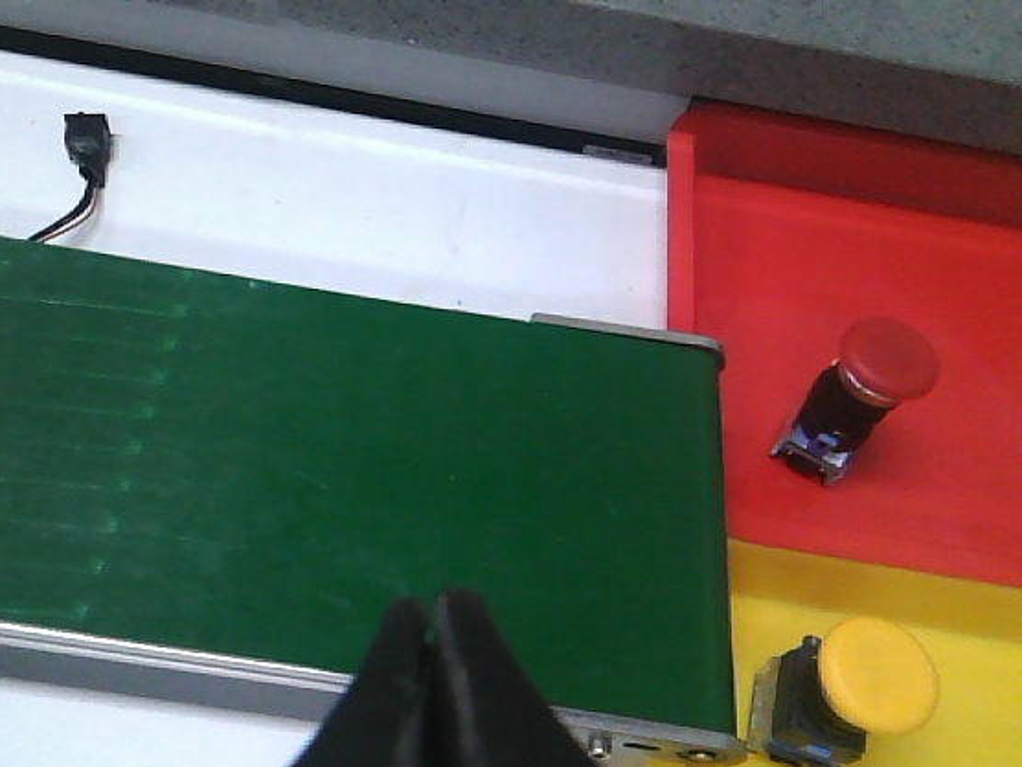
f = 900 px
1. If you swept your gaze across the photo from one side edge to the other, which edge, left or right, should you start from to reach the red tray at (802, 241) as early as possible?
right
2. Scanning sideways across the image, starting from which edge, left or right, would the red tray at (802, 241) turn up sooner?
right
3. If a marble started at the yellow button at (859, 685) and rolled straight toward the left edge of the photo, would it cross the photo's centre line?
yes
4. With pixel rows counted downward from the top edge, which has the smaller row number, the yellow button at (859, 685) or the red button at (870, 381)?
the red button
